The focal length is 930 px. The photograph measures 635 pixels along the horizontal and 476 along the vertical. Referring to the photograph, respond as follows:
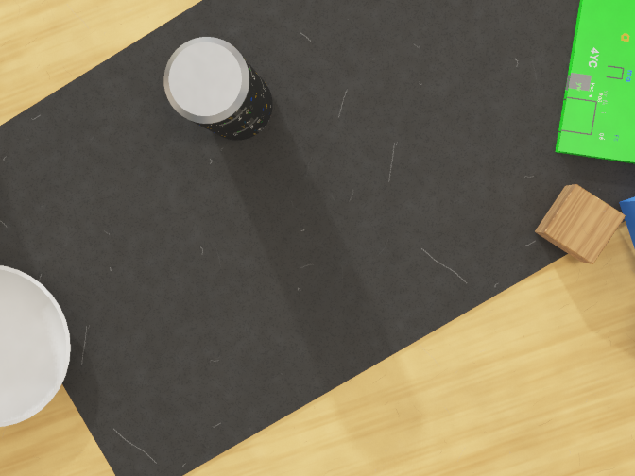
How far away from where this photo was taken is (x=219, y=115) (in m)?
0.568

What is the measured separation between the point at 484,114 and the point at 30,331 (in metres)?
0.379

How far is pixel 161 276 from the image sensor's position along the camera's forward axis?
708 millimetres

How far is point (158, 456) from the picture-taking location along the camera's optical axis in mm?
711

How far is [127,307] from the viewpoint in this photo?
0.710m

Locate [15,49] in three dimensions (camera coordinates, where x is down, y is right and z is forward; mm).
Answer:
(-144, -231, 713)

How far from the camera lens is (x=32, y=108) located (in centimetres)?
71.1

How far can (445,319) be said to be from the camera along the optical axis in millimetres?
694

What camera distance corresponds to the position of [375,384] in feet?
2.298

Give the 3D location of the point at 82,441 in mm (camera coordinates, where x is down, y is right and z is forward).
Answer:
(157, -181, 716)

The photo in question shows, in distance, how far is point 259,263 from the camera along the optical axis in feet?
2.305

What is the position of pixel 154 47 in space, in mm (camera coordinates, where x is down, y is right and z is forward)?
(-144, -123, 704)

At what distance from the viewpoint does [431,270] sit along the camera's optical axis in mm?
694

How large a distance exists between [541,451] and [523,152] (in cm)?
22.2
